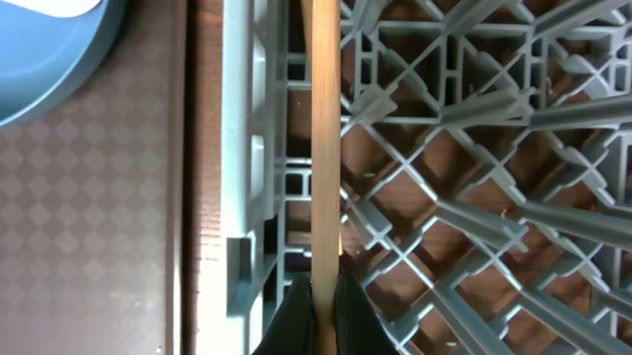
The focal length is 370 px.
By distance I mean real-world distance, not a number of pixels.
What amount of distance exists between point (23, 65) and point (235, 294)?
205mm

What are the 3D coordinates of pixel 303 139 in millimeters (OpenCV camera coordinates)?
(-8, -23, 226)

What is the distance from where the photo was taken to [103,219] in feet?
0.760

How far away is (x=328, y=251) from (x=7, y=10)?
0.862ft

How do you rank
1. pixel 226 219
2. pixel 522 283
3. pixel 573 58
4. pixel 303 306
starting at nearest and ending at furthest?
pixel 303 306
pixel 226 219
pixel 573 58
pixel 522 283

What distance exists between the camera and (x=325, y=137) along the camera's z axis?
0.089m

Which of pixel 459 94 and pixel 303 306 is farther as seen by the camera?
pixel 459 94

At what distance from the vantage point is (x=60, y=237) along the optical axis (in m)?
0.232

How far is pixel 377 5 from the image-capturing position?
6.55 inches

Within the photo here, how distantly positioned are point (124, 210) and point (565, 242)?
266 millimetres

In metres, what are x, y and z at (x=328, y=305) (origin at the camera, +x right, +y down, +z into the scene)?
(0.003, 0.029, 0.083)

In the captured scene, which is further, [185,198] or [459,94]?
[185,198]

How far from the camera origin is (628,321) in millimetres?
226

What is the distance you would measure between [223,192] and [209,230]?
4.41 inches

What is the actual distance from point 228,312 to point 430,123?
0.149 meters

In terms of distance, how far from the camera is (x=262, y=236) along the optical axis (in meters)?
0.175

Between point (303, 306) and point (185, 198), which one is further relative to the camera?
point (185, 198)

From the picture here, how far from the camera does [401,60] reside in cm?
20.3

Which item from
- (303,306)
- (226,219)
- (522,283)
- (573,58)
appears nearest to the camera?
(303,306)

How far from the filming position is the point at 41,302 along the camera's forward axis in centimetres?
23.5

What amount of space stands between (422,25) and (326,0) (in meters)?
0.141

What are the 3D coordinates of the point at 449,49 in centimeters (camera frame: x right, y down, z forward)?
(7.8, -7.5, 21.4)

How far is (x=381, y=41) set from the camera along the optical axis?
0.218m
